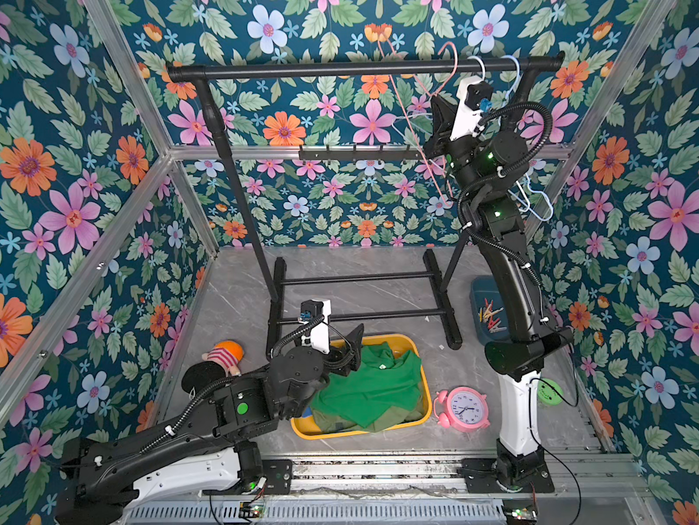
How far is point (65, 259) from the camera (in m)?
0.637
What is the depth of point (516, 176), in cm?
48.4
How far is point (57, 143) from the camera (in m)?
0.621
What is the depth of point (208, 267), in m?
1.235
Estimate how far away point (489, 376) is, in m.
0.914
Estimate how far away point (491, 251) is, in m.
0.517
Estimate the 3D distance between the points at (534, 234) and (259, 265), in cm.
98.3
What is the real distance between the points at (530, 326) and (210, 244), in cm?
110.3
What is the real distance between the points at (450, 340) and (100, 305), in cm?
91.1
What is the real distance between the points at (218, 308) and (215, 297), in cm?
4.6
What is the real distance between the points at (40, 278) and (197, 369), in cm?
38.0
